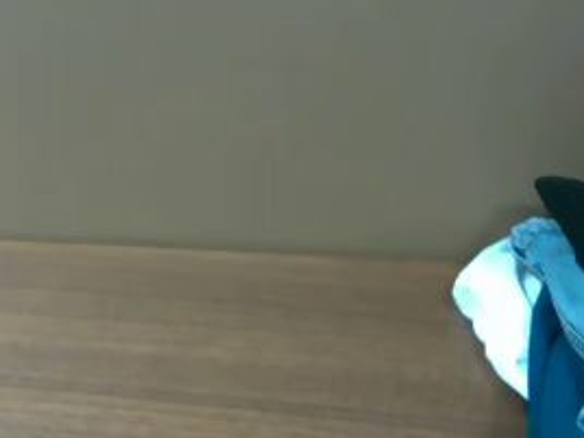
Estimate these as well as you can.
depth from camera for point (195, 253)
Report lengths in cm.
62.3 cm from the camera.

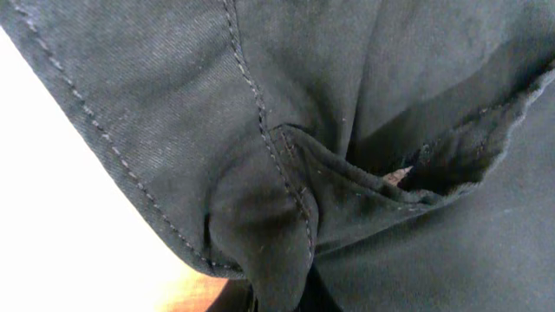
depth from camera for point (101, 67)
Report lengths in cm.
8.3 cm from the camera.

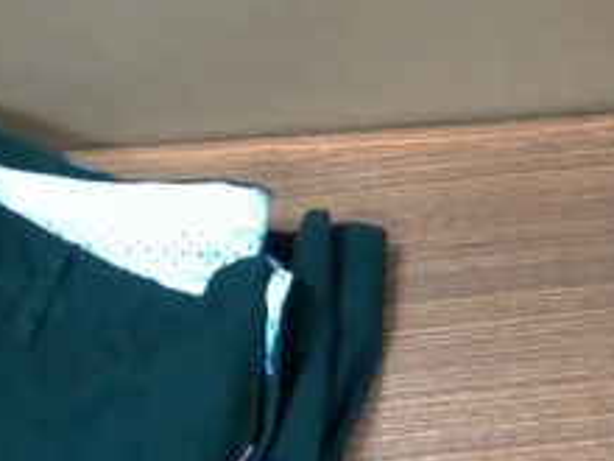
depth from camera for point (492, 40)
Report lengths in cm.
41.0 cm from the camera.

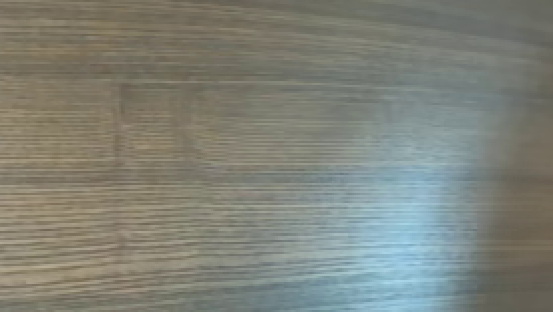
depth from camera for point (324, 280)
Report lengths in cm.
35.3 cm from the camera.

